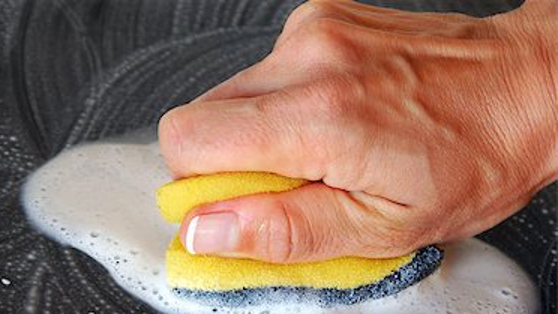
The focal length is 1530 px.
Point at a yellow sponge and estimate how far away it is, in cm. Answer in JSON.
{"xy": [275, 275], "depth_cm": 51.3}
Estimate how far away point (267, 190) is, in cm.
50.2
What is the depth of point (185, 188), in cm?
50.4
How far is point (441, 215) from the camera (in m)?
0.51
